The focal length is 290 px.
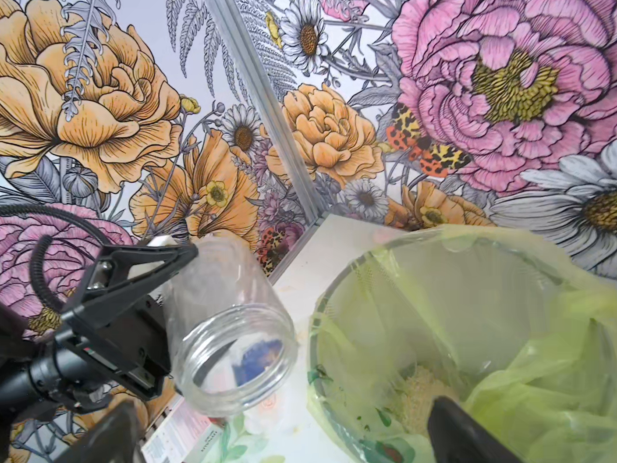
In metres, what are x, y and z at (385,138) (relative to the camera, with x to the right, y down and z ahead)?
(0.147, -0.167, 0.597)

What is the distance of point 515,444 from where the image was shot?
0.250 m

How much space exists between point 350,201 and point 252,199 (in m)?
0.255

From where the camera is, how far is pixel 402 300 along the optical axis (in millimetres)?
378

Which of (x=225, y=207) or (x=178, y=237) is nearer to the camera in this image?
(x=178, y=237)

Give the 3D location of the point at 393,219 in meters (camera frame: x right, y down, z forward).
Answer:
(0.201, -0.024, 0.729)

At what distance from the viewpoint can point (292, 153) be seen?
0.783 meters

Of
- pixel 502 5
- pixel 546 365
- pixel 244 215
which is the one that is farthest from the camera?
pixel 244 215

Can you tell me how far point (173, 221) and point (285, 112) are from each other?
1.176ft

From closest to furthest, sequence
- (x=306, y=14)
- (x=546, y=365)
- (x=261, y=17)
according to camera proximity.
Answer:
(x=546, y=365) → (x=306, y=14) → (x=261, y=17)

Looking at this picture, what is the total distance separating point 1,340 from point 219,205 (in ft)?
1.608

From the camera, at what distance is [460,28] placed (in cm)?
41.7

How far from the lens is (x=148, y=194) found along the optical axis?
1.823 ft

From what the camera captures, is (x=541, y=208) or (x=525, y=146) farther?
(x=541, y=208)

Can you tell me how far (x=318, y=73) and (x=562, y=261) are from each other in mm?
494

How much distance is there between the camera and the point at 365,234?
759 mm

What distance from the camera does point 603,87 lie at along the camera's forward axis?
375 mm

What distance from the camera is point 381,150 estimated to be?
0.619 m

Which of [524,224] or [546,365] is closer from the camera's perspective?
[546,365]

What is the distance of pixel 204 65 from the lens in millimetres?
598

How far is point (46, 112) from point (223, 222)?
36.0 centimetres

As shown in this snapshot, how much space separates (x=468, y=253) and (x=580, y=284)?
8.6 cm

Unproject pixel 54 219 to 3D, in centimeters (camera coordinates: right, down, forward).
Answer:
(-42.7, -1.8, 45.8)
